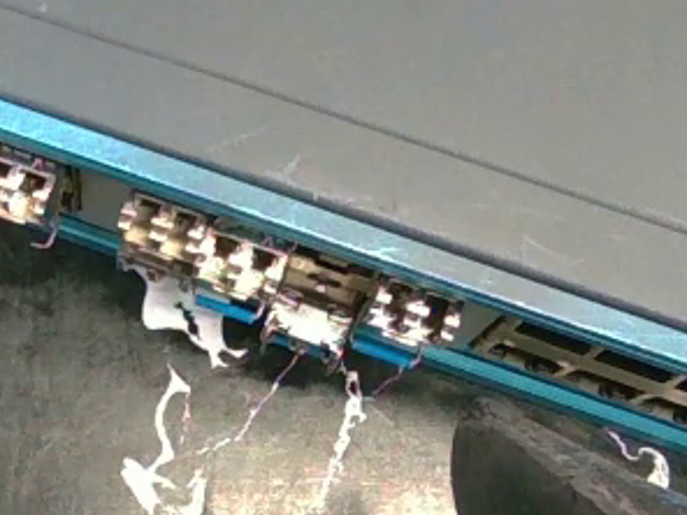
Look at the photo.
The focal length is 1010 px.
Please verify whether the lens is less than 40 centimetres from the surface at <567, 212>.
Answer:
yes
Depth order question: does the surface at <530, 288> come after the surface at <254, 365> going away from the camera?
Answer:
no
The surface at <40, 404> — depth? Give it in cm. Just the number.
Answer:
17.8
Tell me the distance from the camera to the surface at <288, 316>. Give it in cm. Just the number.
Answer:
17.3
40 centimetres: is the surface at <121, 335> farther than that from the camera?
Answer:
no
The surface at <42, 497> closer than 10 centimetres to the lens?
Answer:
no
